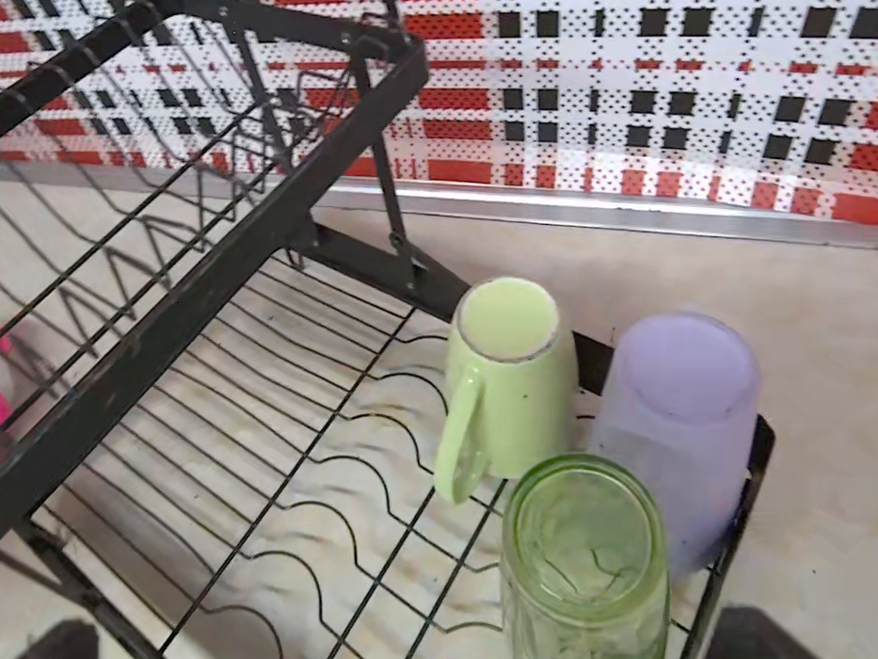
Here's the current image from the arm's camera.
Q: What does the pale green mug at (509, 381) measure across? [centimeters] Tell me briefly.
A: Probably around 7.6 cm.
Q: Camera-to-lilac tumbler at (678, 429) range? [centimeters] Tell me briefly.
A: I'd say 27.3 cm.
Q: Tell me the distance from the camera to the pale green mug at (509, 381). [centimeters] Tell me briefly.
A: Roughly 34.0 cm from the viewpoint.
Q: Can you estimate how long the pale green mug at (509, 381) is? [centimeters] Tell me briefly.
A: It comes to about 11.9 cm.
